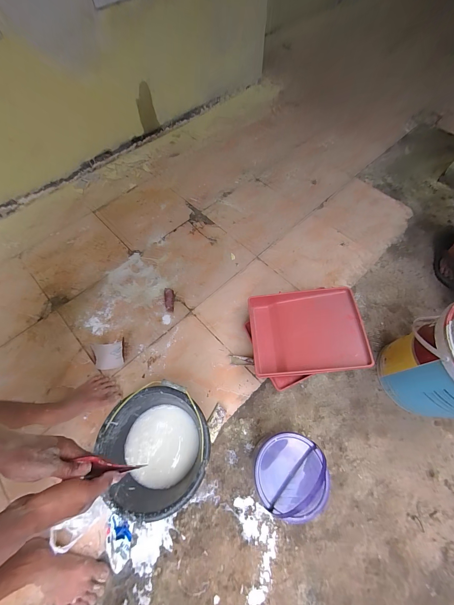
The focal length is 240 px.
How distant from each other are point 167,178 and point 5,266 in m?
0.926

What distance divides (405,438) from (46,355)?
133.3 cm

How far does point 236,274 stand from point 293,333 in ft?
1.272

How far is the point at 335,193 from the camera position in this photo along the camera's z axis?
4.191 feet

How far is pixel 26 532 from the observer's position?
309mm

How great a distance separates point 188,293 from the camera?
3.459ft

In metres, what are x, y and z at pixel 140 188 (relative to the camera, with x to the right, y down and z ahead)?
(-0.485, -0.639, 1.373)

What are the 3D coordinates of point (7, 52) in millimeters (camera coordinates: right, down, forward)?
(-885, -1009, 986)

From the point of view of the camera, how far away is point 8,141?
110.2 centimetres

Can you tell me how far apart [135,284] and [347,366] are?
2.953 ft

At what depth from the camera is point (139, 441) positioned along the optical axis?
0.752m

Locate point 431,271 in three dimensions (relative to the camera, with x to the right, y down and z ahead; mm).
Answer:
(898, -135, 1073)

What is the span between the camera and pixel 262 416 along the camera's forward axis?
0.836 metres

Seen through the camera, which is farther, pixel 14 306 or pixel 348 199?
pixel 348 199

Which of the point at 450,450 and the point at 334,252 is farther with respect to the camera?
the point at 334,252

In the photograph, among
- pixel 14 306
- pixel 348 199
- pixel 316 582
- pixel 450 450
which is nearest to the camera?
pixel 316 582

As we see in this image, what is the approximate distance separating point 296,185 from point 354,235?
16.80 inches

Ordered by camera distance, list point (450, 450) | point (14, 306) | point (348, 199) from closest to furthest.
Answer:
point (450, 450) → point (14, 306) → point (348, 199)

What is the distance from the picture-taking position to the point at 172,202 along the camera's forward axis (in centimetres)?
131.1

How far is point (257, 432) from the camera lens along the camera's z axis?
81.5 centimetres

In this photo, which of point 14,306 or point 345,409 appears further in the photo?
point 14,306

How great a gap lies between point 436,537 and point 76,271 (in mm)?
1596

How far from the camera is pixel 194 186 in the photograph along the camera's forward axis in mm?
1350
